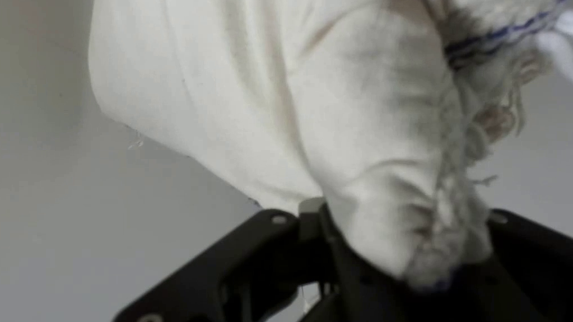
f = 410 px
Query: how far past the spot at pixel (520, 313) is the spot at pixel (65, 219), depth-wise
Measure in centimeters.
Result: 36.6 cm
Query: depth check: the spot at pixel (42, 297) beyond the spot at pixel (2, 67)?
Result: Yes
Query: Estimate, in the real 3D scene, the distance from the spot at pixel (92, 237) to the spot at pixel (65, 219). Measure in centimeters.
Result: 3.5 cm
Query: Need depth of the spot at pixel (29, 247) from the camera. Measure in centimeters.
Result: 43.9 cm
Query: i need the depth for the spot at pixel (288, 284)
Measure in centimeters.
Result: 12.4 cm
